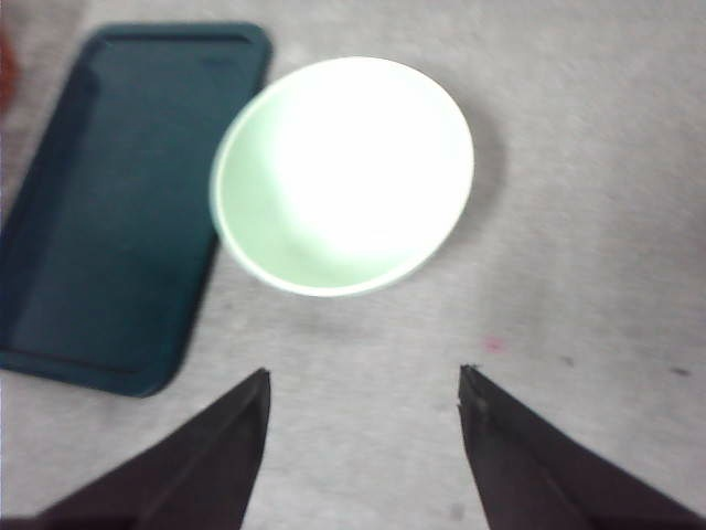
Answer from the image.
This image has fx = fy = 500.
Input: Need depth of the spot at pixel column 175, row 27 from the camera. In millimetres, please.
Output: That's 376 millimetres.
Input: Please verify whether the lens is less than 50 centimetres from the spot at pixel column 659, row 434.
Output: Yes.
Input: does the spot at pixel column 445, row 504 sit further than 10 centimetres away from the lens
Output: Yes.
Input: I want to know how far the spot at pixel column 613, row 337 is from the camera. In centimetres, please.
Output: Its depth is about 26 centimetres.
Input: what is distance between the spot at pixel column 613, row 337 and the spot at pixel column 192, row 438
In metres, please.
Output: approx 0.23 metres
